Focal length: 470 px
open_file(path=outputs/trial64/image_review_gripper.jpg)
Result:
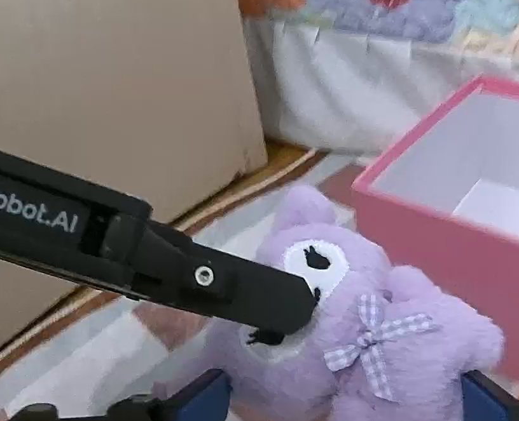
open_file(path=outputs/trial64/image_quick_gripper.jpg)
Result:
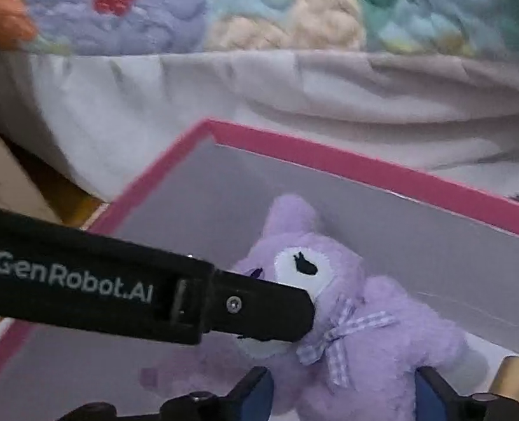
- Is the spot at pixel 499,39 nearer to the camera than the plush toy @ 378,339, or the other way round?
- The plush toy @ 378,339.
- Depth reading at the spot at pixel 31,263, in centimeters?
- 9 cm.
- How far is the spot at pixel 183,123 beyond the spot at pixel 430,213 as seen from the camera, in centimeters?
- 16 cm.
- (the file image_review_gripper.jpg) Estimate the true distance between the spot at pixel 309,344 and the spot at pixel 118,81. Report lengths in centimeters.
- 32 cm.
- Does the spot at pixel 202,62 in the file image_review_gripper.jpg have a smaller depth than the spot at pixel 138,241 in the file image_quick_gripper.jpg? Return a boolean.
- False
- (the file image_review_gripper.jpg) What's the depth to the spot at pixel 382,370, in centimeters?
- 12 cm.
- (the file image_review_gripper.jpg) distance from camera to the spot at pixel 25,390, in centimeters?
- 32 cm.
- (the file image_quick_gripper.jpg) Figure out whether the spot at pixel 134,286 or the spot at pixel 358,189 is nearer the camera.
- The spot at pixel 134,286.
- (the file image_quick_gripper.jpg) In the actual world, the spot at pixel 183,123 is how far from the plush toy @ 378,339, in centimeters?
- 23 cm.
